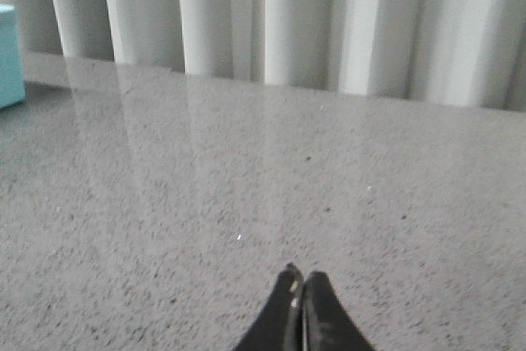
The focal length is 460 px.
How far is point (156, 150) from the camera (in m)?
0.448
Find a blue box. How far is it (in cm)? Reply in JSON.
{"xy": [11, 73], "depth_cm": 52.1}
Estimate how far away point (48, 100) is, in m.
0.555
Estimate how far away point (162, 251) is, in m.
0.310
